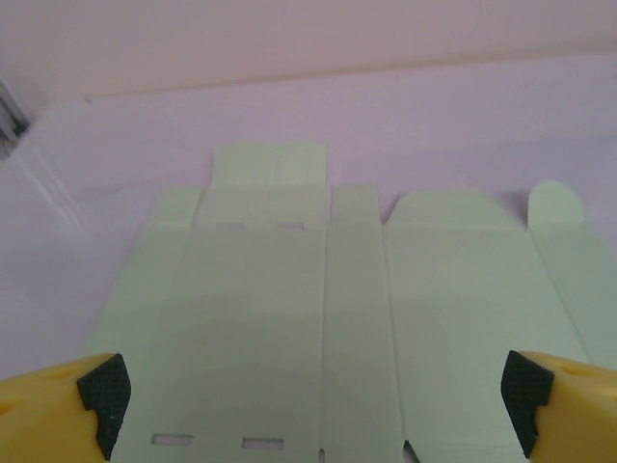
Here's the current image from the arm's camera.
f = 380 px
how much further is the spot at pixel (x=517, y=199) than the spot at pixel (x=524, y=394) from the cam
Use mm. Roughly is fine. Just the number.
201
Is the camera closer to the spot at pixel (x=568, y=167) than to the spot at pixel (x=203, y=254)?
no
Please report the distance between the lens and the spot at pixel (x=560, y=204). Use mm. Roughly is fine. Just the number.
279
Let me check the distance from the spot at pixel (x=524, y=394) to the spot at pixel (x=192, y=447). Use mm. Roughly is fine. Just the number.
158
So how far away from us is the spot at pixel (x=192, y=447) in this picture (mm)? Roughly is fine. Just the number.
182
Under 100 millimetres from the camera, the spot at pixel (x=268, y=419)?
no
